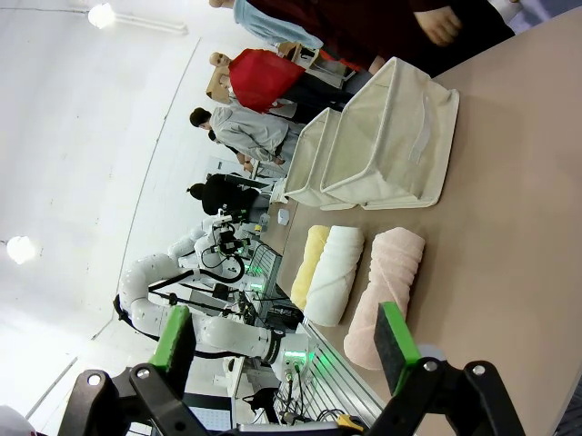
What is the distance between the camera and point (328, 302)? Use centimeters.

Roughly 65.7cm from the viewpoint.

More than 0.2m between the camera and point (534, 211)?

Yes

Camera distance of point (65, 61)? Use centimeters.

I'd say 393.1cm.

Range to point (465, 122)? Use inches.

18.4in, roughly.

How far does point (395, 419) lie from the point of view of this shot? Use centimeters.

Maybe 7.6cm.

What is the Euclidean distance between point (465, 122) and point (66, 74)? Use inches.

Approximately 224.5in.

